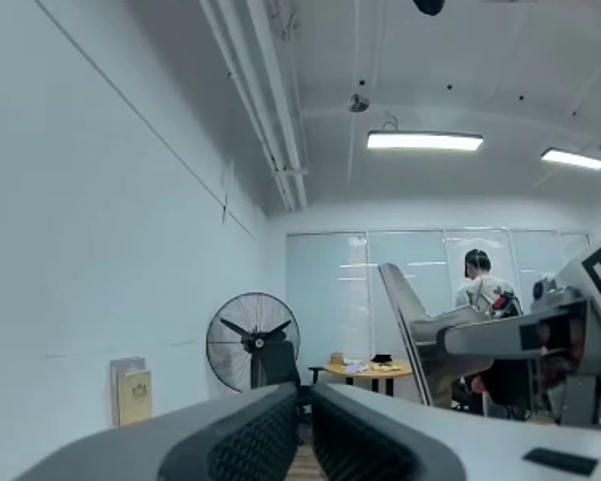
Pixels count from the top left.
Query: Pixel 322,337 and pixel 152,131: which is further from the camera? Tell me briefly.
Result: It would be pixel 322,337.
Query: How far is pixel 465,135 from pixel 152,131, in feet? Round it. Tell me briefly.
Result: Roughly 9 feet.
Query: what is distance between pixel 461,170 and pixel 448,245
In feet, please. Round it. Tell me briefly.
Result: Best guess: 4 feet.
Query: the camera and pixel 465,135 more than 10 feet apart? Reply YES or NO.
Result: NO.
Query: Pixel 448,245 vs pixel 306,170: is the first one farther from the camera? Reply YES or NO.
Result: YES.
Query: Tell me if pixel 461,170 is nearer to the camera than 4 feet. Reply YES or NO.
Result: NO.
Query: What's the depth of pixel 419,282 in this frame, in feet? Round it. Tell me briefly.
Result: 9 feet or so.
